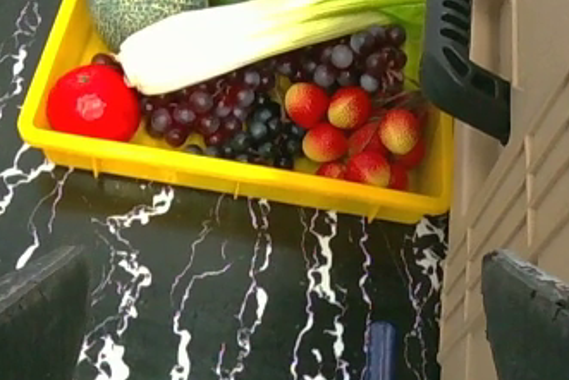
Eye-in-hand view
The along-axis distance from the fingertips to the black handle works out to 19 centimetres.
With the gripper as reference, the black handle sits to the right.
